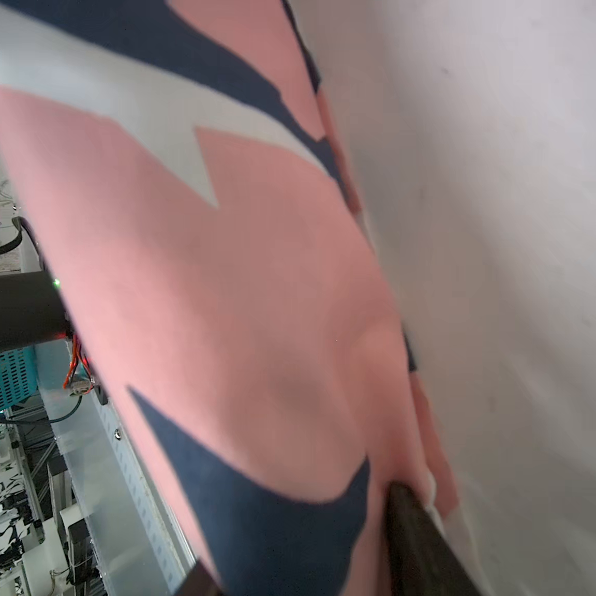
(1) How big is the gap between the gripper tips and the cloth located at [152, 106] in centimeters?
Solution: 9.3 cm.
